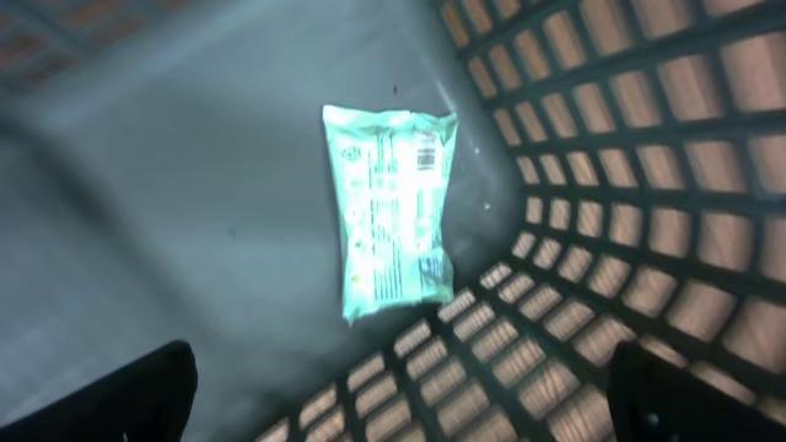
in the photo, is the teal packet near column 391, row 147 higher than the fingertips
Yes.
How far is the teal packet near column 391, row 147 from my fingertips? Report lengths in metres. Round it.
0.17 metres.
